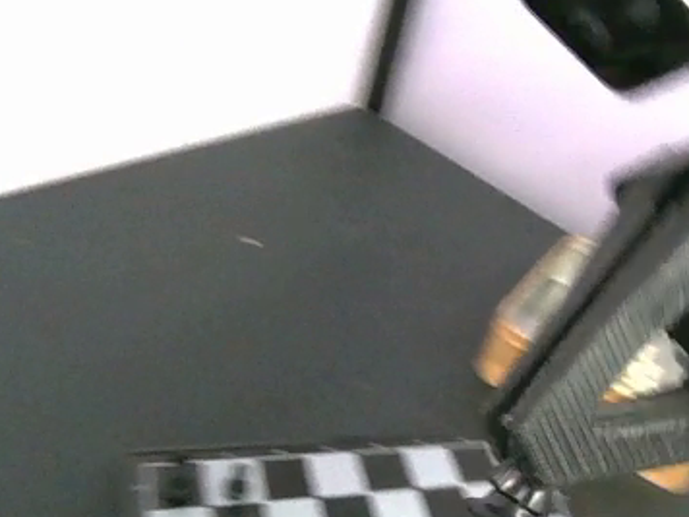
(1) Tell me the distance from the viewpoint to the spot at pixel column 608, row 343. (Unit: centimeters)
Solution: 14.1 centimeters
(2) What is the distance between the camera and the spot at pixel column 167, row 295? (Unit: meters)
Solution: 0.588 meters
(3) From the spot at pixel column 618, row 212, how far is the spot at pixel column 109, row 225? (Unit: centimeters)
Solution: 53.4 centimeters
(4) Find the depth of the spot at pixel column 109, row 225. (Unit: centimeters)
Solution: 64.6 centimeters
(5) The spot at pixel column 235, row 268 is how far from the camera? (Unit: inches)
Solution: 24.8 inches
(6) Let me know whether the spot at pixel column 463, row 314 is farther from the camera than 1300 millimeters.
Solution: no
